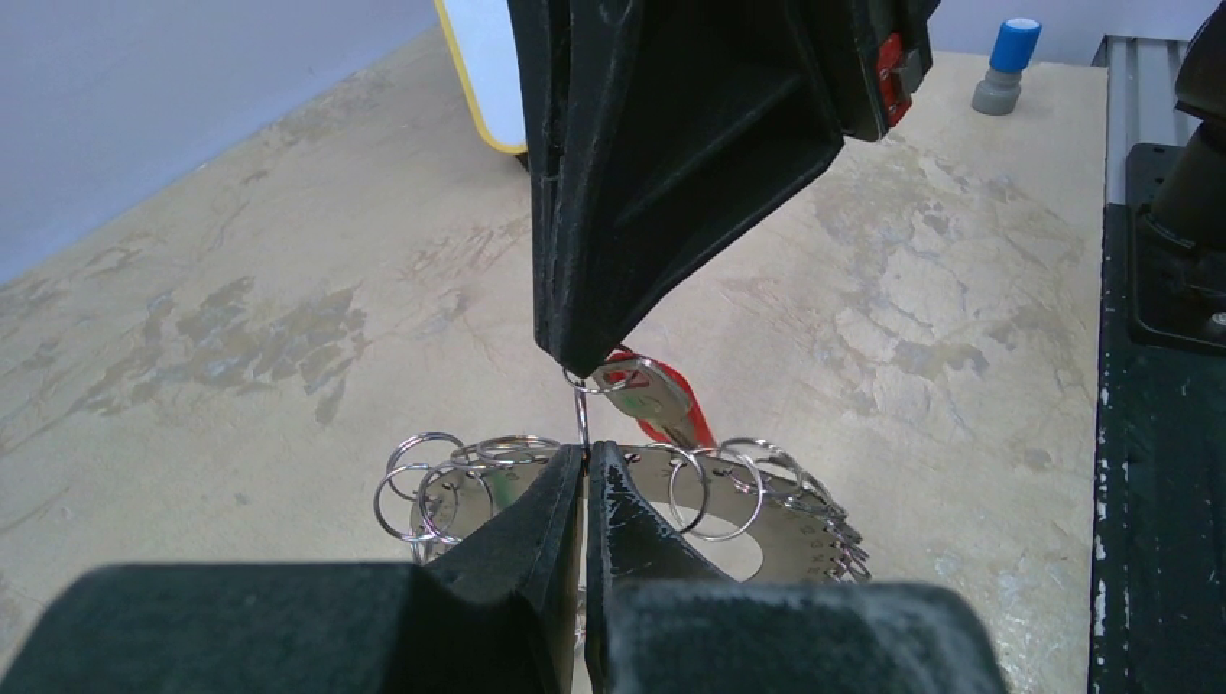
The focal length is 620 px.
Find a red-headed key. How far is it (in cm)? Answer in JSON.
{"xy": [652, 398], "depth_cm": 15.2}
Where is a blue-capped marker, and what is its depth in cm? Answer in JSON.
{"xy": [998, 93], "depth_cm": 48.7}
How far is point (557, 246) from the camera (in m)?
0.13
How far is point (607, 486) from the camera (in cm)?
11.1
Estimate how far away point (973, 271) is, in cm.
37.7
